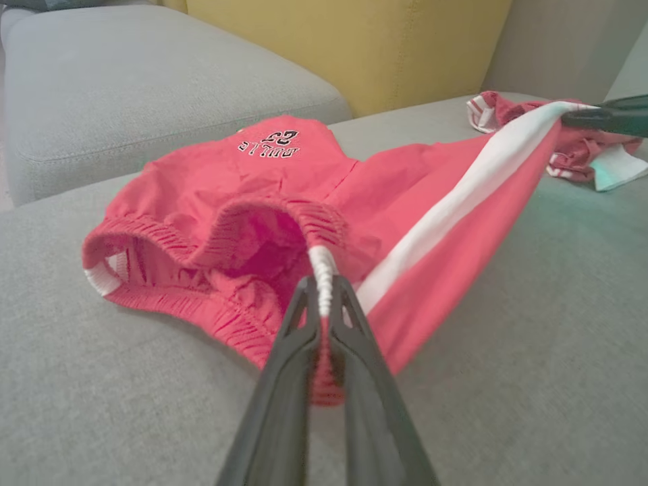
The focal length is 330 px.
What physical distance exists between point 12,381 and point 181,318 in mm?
89

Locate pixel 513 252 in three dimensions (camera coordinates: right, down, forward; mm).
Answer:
(140, 7, 243)

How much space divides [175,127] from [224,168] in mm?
243

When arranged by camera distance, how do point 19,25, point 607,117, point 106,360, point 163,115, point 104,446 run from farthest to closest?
point 19,25
point 163,115
point 607,117
point 106,360
point 104,446

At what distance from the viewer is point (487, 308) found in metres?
0.205

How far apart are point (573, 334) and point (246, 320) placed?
0.197 m

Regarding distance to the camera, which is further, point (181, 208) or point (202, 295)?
point (181, 208)

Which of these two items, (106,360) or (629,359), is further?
(629,359)

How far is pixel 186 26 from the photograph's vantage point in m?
0.901

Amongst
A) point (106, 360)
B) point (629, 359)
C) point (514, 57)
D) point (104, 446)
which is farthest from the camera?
point (514, 57)

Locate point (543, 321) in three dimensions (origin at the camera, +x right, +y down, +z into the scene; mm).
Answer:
(137, 49, 202)

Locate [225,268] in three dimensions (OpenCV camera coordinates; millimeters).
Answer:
(-53, 14, 176)

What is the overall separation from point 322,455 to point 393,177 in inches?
7.83

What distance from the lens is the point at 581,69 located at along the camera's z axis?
620 millimetres

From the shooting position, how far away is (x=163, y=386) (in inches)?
6.20

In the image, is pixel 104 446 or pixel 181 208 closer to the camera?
pixel 104 446

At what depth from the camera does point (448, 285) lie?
14.7cm

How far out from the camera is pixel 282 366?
0.225ft

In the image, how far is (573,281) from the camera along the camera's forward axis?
22.8 centimetres

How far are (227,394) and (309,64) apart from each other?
0.769 m

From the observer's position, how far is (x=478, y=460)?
0.478ft

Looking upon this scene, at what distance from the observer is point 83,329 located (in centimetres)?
17.9

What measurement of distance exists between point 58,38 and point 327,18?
0.618m
